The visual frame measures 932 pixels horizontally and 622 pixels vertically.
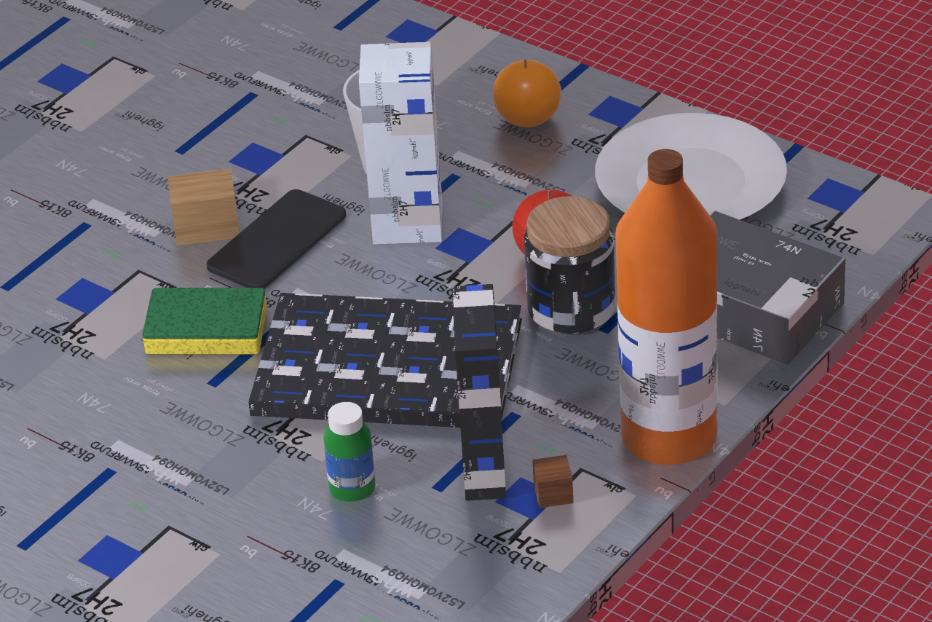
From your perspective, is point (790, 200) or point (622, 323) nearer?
point (622, 323)

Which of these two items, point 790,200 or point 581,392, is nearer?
point 581,392

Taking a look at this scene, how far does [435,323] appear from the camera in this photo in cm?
306.6

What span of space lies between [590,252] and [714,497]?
1233 mm

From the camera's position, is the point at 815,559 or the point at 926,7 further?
the point at 926,7

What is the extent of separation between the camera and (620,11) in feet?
16.615

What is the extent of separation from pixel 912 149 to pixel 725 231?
67.55 inches

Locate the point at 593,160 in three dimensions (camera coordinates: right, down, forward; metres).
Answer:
(0.129, -0.153, 3.282)

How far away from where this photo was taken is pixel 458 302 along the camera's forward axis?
111.68 inches

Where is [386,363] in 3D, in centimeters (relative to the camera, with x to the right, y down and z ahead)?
(-7.4, 4.9, 302.4)

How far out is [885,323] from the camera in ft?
14.582

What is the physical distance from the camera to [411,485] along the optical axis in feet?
9.574

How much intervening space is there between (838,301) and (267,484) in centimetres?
57.6

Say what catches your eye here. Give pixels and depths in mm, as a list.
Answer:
- bottle (667, 318): 2814 mm

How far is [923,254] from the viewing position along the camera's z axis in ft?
10.315

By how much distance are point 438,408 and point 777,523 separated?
1.265 m

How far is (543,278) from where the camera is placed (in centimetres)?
303.2

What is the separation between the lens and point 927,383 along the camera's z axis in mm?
4344
